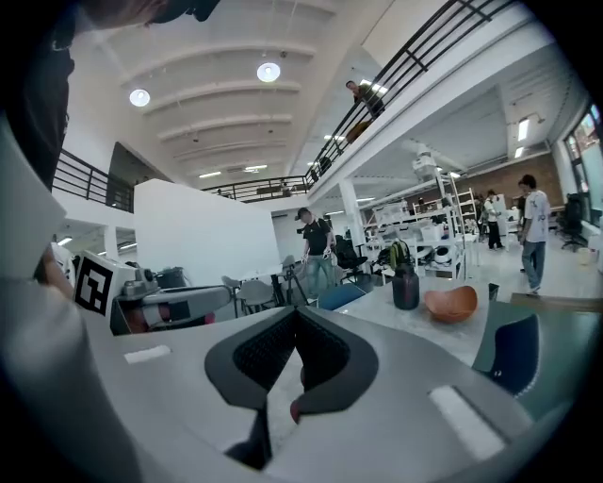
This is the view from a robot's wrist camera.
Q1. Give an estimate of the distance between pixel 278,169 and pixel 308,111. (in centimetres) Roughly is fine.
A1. around 447 centimetres

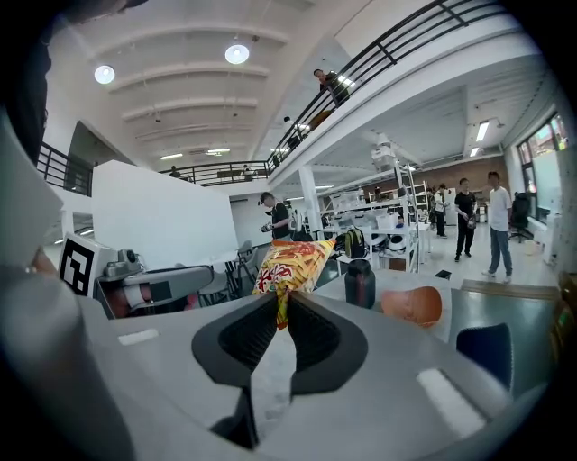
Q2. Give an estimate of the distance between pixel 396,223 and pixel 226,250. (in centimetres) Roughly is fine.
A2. around 345 centimetres

